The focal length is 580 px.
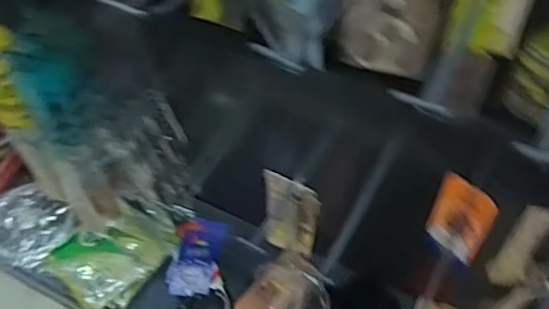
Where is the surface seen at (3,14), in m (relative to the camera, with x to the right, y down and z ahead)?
(-0.493, -0.253, 1.073)

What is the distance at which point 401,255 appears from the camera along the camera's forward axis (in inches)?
51.19

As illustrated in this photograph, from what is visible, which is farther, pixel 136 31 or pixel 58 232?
pixel 58 232

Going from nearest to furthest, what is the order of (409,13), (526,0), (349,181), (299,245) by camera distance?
(526,0) → (409,13) → (299,245) → (349,181)

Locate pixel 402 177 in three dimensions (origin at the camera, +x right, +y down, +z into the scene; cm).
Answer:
(28.3, 5.1, 128.6)

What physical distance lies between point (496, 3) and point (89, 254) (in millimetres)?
1164

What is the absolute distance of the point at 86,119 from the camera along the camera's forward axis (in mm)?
1003

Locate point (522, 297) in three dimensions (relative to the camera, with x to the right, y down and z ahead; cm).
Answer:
(33.8, 19.4, 78.4)

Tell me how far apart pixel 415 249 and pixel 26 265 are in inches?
38.98

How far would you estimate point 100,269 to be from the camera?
1.445 m

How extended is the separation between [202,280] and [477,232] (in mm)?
793

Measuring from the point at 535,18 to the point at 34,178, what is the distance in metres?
1.371

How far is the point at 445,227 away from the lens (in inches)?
33.78

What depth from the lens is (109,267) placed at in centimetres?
144.5

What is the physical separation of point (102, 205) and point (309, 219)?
1.924 feet

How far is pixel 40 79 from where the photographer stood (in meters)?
0.962

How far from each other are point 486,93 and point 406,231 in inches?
22.94

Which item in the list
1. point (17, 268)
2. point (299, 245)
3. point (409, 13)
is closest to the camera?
point (409, 13)

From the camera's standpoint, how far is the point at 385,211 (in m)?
1.301

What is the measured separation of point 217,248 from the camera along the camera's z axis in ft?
4.867

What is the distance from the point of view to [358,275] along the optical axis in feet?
4.302

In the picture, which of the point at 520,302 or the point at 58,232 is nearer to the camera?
the point at 520,302

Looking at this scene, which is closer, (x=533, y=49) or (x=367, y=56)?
(x=533, y=49)
